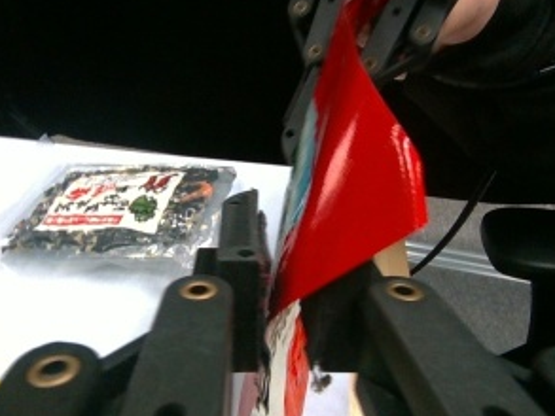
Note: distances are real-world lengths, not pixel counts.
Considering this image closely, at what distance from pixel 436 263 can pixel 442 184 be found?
243mm

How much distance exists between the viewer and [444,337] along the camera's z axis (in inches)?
2.53

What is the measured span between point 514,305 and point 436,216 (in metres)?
0.377

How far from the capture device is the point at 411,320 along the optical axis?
68 millimetres

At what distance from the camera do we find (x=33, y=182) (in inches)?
16.86

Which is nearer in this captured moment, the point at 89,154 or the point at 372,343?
the point at 372,343

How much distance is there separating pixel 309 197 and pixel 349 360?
3.4cm

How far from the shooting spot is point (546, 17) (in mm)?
266

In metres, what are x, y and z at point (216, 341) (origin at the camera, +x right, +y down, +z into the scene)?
(-0.009, 0.020, 0.061)

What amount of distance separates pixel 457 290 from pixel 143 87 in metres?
1.005

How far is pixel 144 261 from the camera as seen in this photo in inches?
12.60

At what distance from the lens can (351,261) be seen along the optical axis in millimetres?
74

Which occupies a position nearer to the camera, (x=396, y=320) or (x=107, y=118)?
(x=396, y=320)

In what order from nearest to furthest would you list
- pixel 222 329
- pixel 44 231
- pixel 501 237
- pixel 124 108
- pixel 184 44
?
pixel 222 329, pixel 44 231, pixel 501 237, pixel 184 44, pixel 124 108

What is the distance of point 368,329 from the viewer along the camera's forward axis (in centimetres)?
7.4

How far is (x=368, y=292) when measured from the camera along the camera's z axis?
76 millimetres

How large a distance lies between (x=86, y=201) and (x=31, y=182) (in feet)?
0.355

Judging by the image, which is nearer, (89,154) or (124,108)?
(89,154)

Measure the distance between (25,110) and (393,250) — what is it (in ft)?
3.248

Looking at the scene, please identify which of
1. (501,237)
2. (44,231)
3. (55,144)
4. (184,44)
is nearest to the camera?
(44,231)

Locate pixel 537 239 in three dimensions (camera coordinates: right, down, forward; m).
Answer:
(0.221, 0.027, 0.372)

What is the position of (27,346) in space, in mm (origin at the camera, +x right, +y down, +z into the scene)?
(-180, 100, 276)

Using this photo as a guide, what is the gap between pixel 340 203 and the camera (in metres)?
0.076
